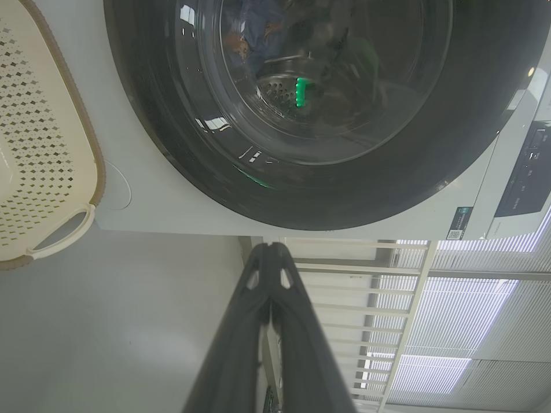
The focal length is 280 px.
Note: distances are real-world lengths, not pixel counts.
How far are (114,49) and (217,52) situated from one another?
0.13 m

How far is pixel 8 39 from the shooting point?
32.3cm

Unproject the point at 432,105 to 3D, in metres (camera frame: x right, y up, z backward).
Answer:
(0.188, 0.120, -0.329)

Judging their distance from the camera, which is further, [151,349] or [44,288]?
[151,349]

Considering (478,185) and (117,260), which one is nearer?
(478,185)

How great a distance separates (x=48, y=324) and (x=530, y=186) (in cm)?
77.3

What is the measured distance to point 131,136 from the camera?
0.43 meters

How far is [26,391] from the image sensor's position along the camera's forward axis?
1.412 feet

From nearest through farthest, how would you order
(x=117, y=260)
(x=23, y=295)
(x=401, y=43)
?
(x=401, y=43) → (x=23, y=295) → (x=117, y=260)

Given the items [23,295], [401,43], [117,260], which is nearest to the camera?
[401,43]

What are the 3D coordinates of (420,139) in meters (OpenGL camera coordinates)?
(0.178, 0.082, -0.341)

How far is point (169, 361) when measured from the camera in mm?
862

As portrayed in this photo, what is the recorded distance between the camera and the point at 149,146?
1.430ft

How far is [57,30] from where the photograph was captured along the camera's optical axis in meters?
0.36

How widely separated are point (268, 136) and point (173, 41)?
16.8 cm

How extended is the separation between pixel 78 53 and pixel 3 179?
0.720ft

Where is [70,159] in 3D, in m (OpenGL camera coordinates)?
(-0.301, 0.068, -0.410)

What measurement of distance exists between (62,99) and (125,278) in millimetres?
442

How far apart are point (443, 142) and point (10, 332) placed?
0.66 meters

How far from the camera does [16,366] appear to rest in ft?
1.37

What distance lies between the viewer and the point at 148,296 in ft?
2.49

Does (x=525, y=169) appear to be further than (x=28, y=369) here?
No

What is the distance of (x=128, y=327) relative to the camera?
680 mm
